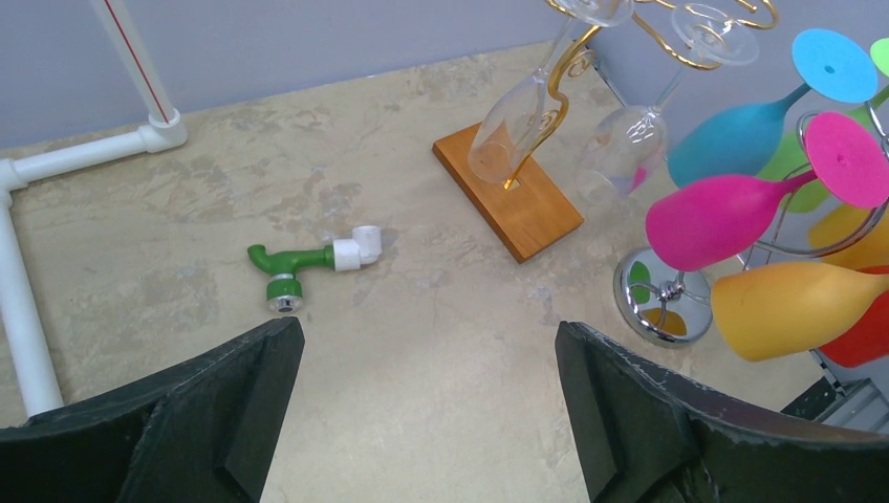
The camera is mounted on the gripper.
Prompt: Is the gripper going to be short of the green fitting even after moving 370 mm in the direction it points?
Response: no

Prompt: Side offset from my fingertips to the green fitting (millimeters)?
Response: left 183 mm

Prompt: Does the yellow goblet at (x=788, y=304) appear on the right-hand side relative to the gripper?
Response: yes

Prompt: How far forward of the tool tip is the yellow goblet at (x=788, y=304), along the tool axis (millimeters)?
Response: 133 mm

